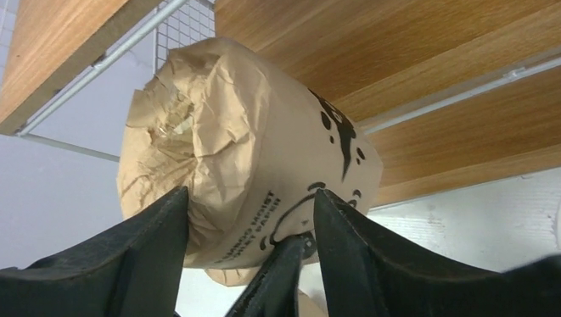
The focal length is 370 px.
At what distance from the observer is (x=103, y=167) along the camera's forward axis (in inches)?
26.03

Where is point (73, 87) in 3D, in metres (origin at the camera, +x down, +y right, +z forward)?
(-0.032, -0.093, 0.158)

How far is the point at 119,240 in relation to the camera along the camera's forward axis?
0.09 metres

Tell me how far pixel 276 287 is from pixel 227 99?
9.3 cm

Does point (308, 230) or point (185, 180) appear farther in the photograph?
point (308, 230)

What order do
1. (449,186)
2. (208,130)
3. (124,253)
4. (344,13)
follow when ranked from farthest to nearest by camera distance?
1. (449,186)
2. (344,13)
3. (208,130)
4. (124,253)

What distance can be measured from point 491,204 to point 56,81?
0.42m

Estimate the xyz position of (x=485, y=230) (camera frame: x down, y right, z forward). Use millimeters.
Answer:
(78, 219, 409)

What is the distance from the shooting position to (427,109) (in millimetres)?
224

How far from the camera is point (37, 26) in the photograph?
176 mm

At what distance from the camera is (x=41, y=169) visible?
578 mm

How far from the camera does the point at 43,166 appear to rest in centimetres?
58.1

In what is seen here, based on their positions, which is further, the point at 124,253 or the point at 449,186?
the point at 449,186

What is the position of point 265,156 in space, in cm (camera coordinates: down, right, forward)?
(-0.1, -0.6, 14.2)

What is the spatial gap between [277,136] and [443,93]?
4.69 inches

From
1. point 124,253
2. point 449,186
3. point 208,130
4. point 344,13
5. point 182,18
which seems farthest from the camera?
point 449,186

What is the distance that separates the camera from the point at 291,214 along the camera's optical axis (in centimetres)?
16.7

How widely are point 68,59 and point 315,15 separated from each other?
0.643 feet

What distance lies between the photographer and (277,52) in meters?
0.30

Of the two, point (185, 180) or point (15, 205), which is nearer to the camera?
point (185, 180)

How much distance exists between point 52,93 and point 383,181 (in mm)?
398

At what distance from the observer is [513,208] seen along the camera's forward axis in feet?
1.30

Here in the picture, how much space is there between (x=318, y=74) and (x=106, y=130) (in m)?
0.53
